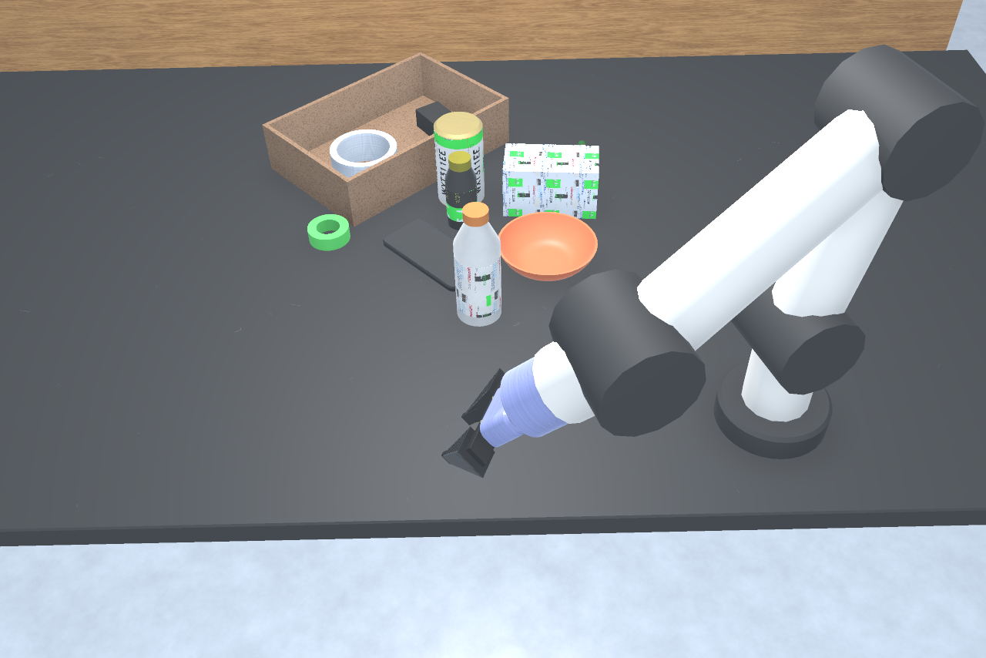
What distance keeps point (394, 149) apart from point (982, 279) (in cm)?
80.2

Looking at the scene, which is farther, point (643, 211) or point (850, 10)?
point (850, 10)

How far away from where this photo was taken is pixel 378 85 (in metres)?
1.48

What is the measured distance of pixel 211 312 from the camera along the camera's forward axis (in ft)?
3.91

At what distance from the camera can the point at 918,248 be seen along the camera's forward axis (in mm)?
1258

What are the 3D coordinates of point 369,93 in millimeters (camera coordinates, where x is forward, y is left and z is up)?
(1471, 191, 364)

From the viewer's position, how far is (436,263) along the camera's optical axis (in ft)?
4.07

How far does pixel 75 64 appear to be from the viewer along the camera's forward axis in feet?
5.69

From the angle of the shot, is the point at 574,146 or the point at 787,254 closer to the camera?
the point at 787,254

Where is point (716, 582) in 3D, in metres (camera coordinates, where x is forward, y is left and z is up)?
(1.648, -0.387, -0.440)

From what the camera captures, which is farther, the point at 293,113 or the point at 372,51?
the point at 372,51

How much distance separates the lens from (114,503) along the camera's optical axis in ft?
3.23

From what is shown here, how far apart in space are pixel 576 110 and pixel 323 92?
1.378 feet

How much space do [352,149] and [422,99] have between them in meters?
0.20

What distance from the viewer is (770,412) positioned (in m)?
1.00

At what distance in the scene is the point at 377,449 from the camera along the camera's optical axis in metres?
1.03

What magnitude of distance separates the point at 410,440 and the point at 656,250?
0.44 metres
